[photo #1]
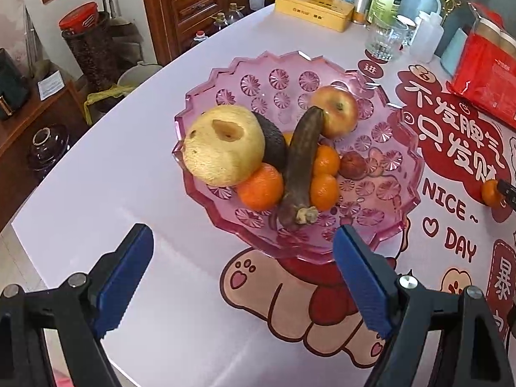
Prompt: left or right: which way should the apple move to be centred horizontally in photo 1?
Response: left

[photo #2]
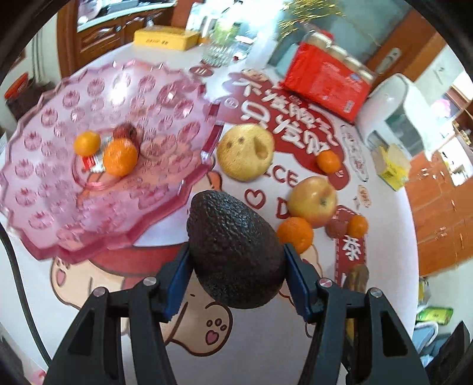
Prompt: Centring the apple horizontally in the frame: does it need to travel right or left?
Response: left

